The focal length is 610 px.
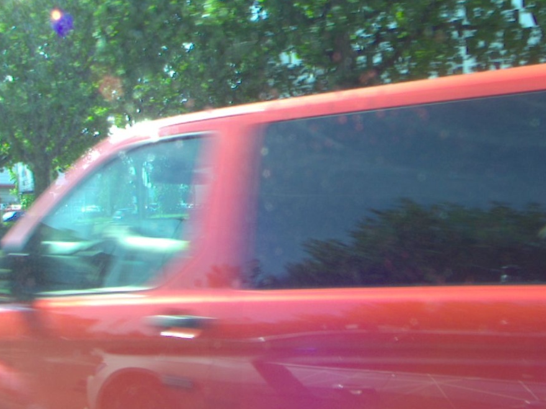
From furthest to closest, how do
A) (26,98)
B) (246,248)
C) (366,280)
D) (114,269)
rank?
(26,98) > (114,269) > (246,248) > (366,280)

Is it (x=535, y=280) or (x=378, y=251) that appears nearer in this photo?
(x=535, y=280)

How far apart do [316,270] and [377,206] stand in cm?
30

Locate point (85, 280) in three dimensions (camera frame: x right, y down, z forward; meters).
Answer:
(-0.80, 0.31, 2.53)

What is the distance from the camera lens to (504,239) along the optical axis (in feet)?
5.21

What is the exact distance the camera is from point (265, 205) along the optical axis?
2059 millimetres

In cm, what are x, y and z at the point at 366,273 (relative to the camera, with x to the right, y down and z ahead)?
(30, 21, 198)

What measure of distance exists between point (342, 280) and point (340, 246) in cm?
14

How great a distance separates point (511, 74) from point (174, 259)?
54.0 inches

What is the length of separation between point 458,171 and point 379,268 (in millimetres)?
355

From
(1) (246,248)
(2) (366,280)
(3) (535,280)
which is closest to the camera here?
(3) (535,280)

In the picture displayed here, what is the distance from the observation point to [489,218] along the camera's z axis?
1773 millimetres

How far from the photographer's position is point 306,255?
2.13 meters

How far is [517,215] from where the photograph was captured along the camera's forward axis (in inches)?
83.8

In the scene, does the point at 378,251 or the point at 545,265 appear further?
the point at 378,251

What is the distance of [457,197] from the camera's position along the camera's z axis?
2102mm

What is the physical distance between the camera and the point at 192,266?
84.7 inches

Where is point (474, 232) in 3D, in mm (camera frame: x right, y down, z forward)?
(568, 77, 1791)

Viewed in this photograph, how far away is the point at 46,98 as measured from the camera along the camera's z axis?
61.1 feet

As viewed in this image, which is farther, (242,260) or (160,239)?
(160,239)

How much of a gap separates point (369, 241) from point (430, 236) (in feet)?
0.71

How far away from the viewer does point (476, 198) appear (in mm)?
2118

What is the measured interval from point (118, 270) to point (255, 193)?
0.76m
